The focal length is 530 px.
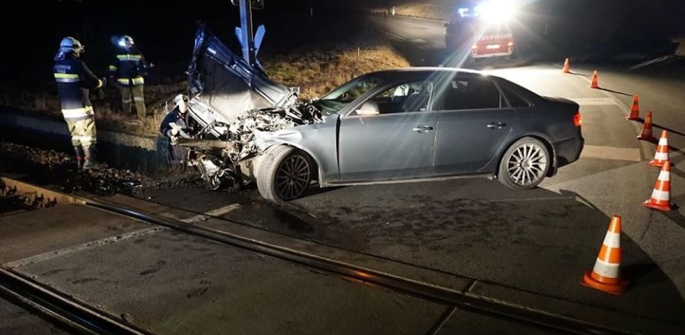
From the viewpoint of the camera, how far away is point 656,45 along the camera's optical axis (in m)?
26.3

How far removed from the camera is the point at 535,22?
35094 millimetres

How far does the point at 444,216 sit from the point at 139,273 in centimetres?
314

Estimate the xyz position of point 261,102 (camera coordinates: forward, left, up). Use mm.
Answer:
(7345, 1115, 900)

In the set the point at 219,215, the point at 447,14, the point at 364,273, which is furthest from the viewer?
the point at 447,14

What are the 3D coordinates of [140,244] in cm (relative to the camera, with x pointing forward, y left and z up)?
(509, 194, -73)

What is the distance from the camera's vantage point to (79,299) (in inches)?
159

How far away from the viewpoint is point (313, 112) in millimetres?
6260

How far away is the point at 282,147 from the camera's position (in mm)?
6089

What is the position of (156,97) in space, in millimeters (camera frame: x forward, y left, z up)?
(13148, 4600, 1724)

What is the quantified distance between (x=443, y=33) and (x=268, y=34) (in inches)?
424

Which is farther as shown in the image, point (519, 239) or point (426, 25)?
point (426, 25)

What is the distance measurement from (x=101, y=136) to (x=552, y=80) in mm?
12275

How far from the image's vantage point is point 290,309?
384cm

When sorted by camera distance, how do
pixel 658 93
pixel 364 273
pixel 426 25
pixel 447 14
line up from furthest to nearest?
pixel 447 14 > pixel 426 25 > pixel 658 93 > pixel 364 273

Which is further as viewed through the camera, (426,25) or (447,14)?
(447,14)

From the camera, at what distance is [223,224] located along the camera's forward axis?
18.5 feet

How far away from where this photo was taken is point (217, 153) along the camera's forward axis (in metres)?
6.76

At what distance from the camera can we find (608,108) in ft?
37.9

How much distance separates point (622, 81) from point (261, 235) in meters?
14.2

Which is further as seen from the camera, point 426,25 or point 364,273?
point 426,25

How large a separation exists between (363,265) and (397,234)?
0.84 metres

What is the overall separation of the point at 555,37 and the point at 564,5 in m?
8.34
